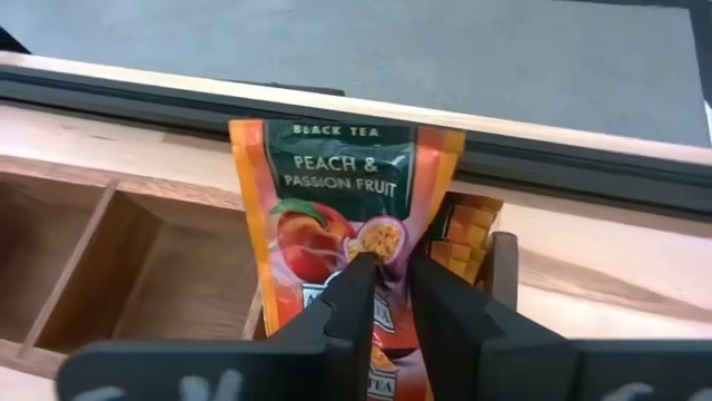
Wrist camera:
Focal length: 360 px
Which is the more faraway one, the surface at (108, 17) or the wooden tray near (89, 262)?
the surface at (108, 17)

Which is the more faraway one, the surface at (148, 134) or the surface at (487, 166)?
the surface at (148, 134)

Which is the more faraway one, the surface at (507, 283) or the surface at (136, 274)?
the surface at (136, 274)

